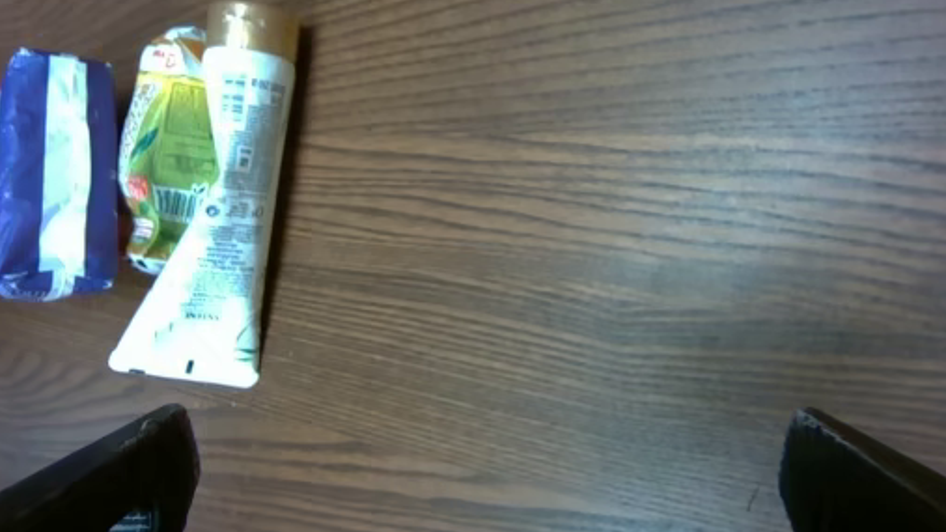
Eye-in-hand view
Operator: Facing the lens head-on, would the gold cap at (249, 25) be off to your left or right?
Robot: Right
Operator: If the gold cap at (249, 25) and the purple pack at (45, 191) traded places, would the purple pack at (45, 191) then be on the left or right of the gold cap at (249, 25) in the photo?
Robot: Right
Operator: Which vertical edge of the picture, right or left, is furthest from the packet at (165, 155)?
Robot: Right
